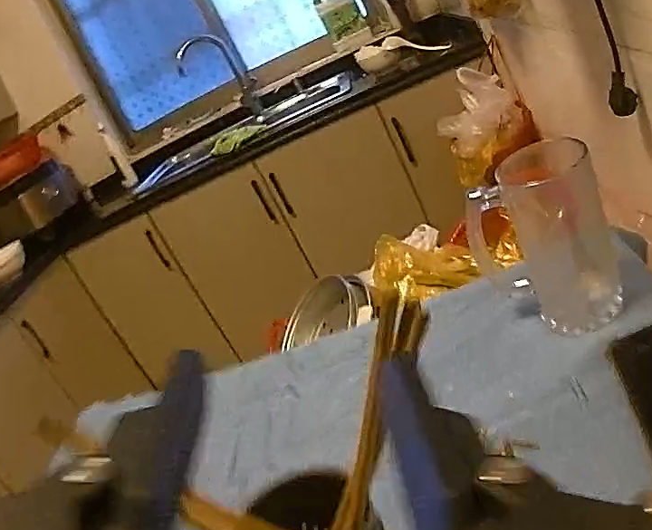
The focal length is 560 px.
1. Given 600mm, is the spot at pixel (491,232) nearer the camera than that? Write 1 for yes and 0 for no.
0
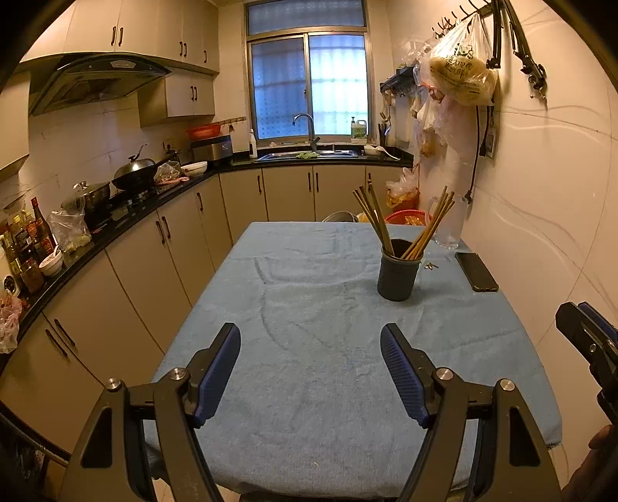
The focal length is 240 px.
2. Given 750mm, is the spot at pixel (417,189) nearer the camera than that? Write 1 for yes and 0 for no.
0
